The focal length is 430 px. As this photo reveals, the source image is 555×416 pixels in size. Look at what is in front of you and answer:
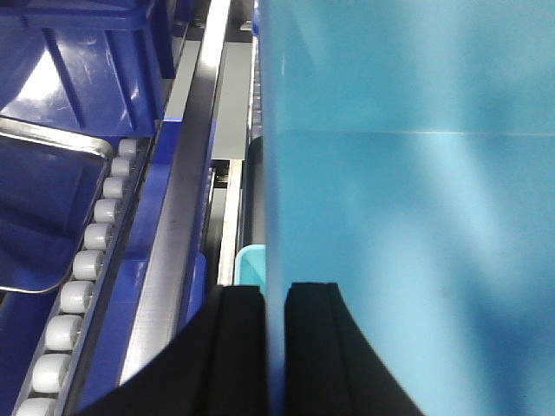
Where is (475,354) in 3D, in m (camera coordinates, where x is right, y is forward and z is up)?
(0.101, 0.209, -0.081)

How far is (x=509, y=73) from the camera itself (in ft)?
0.75

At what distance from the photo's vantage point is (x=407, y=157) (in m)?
0.24

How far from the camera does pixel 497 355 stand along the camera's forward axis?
209mm

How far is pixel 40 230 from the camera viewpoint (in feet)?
1.57

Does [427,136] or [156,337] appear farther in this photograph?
[156,337]

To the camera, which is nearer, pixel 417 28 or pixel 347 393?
pixel 347 393

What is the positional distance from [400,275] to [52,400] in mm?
312

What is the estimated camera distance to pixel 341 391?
0.07 m

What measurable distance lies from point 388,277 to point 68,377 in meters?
0.30

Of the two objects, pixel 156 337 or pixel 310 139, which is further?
pixel 156 337

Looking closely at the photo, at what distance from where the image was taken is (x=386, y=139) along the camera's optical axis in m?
0.25

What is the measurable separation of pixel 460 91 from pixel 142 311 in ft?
0.92

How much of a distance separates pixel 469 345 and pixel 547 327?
4.1cm

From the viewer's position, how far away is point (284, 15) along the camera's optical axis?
0.19m

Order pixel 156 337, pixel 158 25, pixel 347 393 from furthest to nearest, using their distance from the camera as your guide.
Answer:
pixel 158 25 → pixel 156 337 → pixel 347 393

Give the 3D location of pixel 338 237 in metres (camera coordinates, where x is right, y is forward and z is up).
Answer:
(0.039, 0.233, -0.027)

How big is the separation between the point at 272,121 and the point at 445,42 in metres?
0.11

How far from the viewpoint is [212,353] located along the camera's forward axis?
0.08 meters

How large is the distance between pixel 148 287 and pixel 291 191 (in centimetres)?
18.3

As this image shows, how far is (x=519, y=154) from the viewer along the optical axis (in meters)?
0.24

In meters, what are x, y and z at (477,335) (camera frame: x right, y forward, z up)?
(0.103, 0.212, -0.073)

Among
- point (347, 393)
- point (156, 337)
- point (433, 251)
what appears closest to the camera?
point (347, 393)
